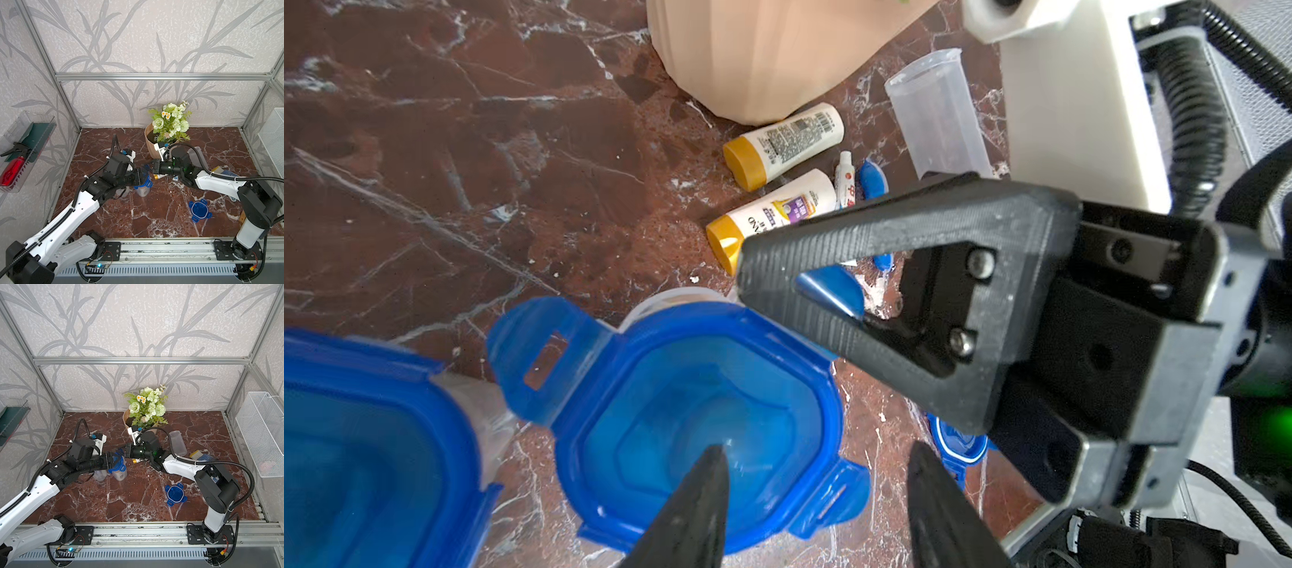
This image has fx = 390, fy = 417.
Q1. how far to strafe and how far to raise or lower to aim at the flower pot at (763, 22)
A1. 29 mm left, 95 mm up.

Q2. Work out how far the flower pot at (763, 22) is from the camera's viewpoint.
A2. 216 mm.

